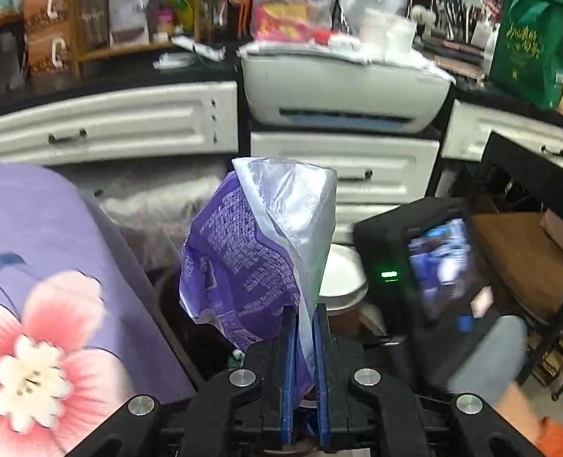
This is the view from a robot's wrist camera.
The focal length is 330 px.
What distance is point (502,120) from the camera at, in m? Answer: 0.640 m
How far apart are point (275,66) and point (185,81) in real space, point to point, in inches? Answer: 7.1 in
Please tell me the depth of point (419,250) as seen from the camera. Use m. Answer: 0.156 m
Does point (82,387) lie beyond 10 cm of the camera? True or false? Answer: True
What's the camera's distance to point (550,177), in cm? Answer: 43.0 cm
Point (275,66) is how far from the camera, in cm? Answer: 52.9 cm
